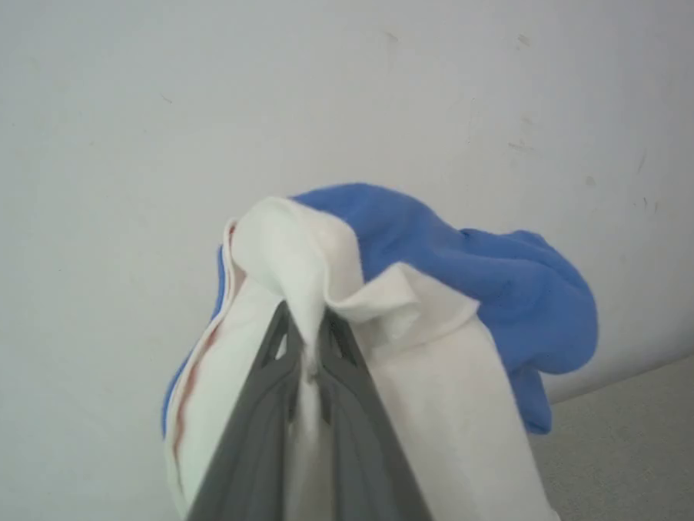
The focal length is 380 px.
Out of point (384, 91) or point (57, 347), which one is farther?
point (57, 347)

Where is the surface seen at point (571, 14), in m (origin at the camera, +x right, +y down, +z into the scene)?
(0.189, -0.208, 0.323)

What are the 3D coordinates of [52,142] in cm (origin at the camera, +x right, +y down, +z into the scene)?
(-25.8, -10.3, 31.0)

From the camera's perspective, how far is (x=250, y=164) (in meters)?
0.353

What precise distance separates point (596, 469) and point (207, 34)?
58.3 cm

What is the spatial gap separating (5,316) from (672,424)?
78.7 cm

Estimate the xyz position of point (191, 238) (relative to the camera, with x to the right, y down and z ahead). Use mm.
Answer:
(-160, -22, 383)

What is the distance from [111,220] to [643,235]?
0.584 meters

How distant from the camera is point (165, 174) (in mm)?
346

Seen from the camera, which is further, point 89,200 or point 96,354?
point 96,354

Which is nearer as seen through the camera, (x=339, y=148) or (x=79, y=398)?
(x=339, y=148)

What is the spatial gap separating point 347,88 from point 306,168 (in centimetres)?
8.1

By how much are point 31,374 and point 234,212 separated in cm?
32.7

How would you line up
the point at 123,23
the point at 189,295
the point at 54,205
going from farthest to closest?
the point at 189,295 > the point at 54,205 > the point at 123,23

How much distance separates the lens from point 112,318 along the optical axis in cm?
41.9

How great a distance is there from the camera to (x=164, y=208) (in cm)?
36.3

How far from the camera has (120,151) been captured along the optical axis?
0.329 metres

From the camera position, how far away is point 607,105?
36.8 cm

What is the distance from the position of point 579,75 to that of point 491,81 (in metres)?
0.082

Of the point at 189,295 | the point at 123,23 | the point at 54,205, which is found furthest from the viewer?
the point at 189,295

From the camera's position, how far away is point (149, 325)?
43.1 cm

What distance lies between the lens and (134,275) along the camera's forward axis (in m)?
0.396

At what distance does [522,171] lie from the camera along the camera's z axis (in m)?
0.393
